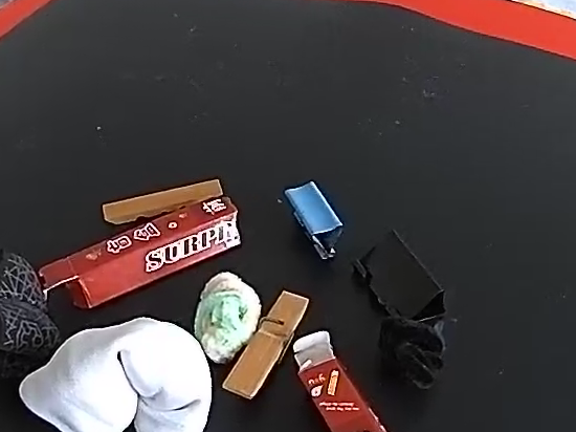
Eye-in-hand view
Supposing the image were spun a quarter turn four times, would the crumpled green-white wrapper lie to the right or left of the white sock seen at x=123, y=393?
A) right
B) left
A
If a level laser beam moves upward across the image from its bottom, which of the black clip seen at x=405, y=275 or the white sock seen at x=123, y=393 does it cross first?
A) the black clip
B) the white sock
B
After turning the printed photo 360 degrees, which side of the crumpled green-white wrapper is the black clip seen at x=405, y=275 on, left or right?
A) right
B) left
A
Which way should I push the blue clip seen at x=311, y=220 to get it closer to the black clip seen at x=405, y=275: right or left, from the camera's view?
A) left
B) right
B
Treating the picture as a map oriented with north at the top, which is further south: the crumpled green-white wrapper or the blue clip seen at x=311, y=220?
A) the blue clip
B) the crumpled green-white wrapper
B
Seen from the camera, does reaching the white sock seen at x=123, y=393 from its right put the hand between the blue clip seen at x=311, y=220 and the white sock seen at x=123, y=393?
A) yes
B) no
A
